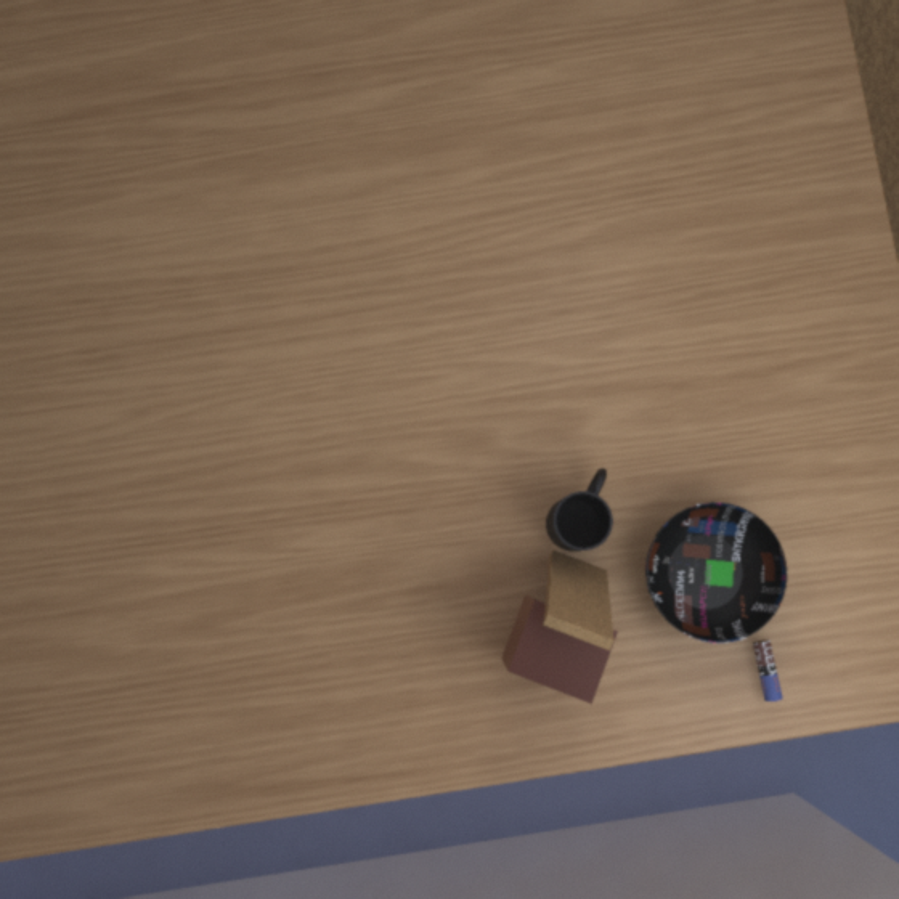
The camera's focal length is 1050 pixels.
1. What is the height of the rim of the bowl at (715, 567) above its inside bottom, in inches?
2
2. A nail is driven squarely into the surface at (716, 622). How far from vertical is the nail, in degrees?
42
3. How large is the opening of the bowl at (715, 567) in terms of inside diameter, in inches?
6
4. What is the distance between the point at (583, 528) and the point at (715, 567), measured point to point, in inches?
7
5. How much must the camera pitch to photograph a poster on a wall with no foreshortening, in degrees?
84
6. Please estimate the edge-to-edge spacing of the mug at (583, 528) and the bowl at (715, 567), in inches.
2
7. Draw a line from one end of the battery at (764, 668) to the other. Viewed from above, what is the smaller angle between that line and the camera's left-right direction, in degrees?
79
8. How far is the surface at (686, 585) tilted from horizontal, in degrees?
0
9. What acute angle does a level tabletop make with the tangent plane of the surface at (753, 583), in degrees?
38
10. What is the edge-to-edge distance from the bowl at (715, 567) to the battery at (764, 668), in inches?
1
